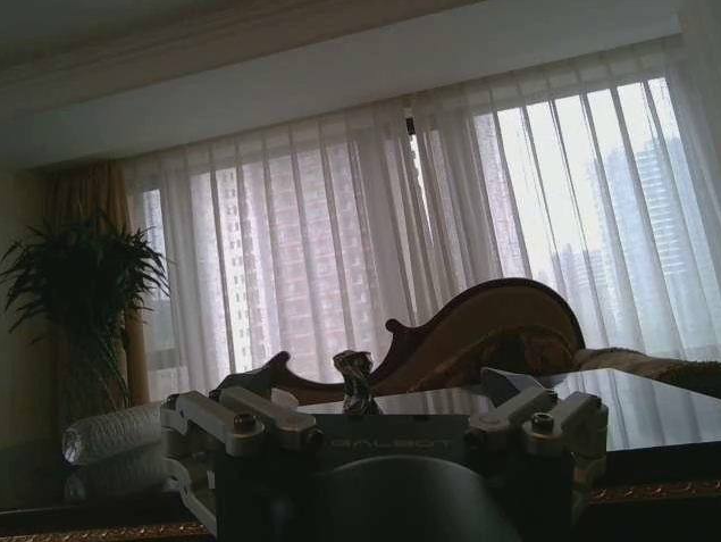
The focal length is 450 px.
In this photo, of the spot at (x=510, y=115) and the wrapper seen at (x=355, y=382), the one closer to the camera is the wrapper seen at (x=355, y=382).
The distance separating the wrapper seen at (x=355, y=382) and the spot at (x=375, y=286) is roughly 2.13 meters.
The distance between the lens and the spot at (x=198, y=96) is 2.27 meters.
The scene depth at the spot at (x=233, y=58) is 2.03 meters.
From the lens, the spot at (x=458, y=143) is about 2.74 meters away.
Straight-line distance, the spot at (x=510, y=115) to the spot at (x=300, y=101): 1.27 meters.
Judging by eye, the spot at (x=300, y=101) is 2.53 meters from the camera.
